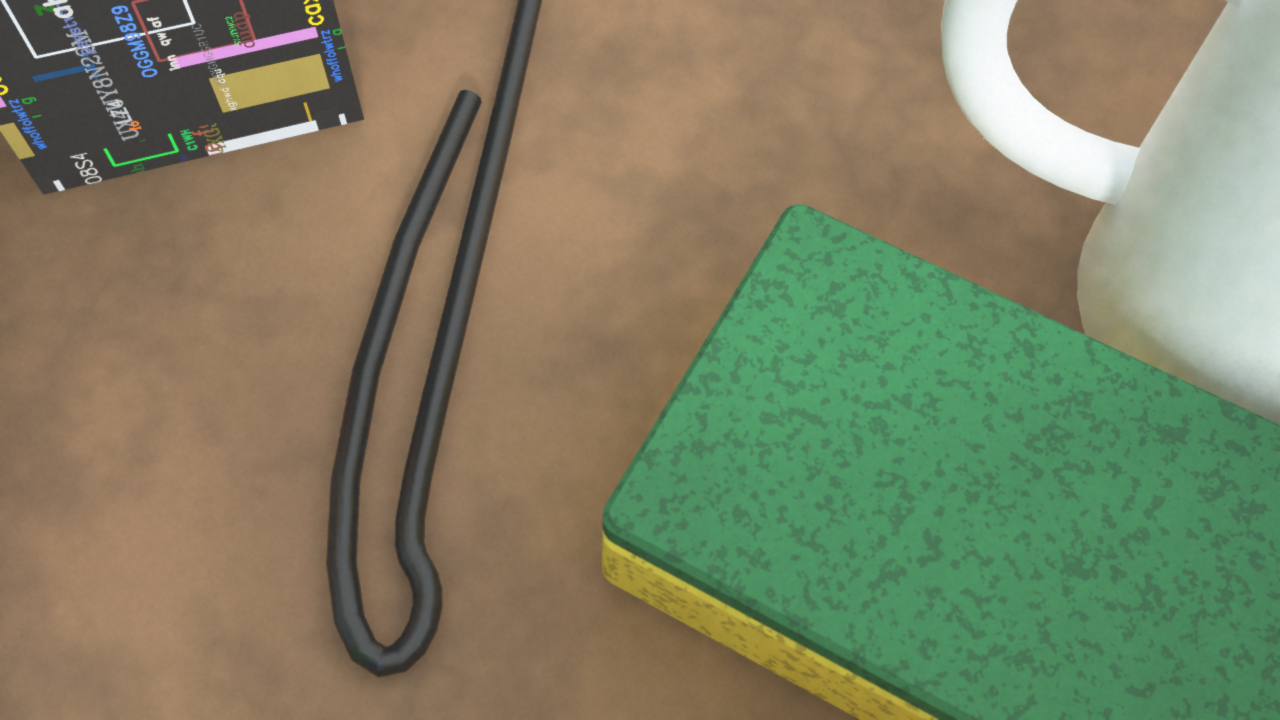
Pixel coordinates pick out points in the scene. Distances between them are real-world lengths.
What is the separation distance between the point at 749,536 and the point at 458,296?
6.9 cm

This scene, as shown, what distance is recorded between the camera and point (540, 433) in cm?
21.0

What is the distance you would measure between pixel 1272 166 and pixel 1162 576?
5.6 cm

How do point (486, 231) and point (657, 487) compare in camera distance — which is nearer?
point (657, 487)

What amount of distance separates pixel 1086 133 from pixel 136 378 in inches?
6.30

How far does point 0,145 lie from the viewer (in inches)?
9.17

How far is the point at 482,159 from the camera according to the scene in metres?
0.230

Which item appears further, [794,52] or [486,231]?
[794,52]

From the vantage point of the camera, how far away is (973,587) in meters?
0.174

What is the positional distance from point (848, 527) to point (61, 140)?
0.474ft

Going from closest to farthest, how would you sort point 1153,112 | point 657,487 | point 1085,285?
point 657,487
point 1085,285
point 1153,112

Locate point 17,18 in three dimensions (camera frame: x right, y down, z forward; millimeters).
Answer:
(-92, -51, 193)

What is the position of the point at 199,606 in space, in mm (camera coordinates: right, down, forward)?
(-66, 37, 196)

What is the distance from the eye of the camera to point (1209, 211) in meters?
0.179

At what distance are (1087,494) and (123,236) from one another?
163mm

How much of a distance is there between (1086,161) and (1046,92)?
4.1 cm

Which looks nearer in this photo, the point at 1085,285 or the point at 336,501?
the point at 336,501

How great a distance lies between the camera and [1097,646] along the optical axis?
0.170 m

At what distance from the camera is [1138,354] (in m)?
0.206

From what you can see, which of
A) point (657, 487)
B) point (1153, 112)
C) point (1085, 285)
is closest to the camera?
point (657, 487)

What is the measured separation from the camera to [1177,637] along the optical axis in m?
0.171

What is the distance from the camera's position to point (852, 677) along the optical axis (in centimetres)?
17.6

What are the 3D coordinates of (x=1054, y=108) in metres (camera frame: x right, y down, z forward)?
(0.078, -0.047, 0.243)
